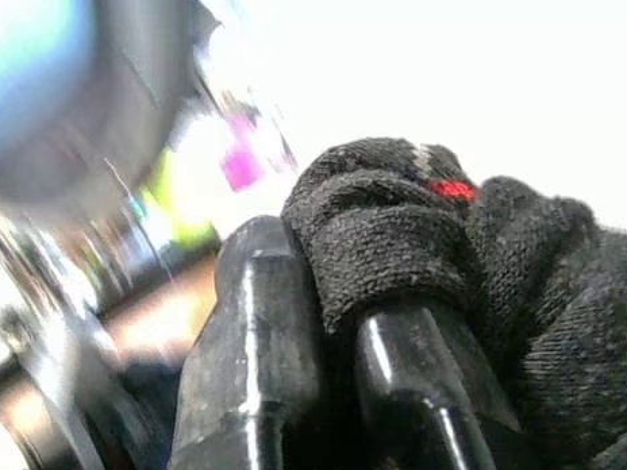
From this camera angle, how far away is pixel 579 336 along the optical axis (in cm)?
6.8

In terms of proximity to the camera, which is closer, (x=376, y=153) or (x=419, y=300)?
(x=419, y=300)

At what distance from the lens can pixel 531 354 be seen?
0.229 feet

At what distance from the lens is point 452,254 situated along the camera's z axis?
0.237 feet

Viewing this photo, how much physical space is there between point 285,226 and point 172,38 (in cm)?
25.8

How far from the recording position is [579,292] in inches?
2.87

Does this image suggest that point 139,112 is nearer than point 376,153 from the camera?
No

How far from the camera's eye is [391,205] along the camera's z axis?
80 mm

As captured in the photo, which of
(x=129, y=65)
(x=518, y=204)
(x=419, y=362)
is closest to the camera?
(x=419, y=362)

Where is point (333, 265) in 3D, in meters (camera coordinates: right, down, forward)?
(0.002, 0.004, 0.068)

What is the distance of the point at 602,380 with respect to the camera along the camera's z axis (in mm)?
66

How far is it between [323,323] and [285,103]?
282 mm

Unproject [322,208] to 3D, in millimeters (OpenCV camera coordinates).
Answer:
(1, -4, 80)

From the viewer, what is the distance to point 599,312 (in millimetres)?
69

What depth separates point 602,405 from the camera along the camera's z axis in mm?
66

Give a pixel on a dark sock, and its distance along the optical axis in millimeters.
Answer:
[496,288], 74 millimeters

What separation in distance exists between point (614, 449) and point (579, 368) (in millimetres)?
10
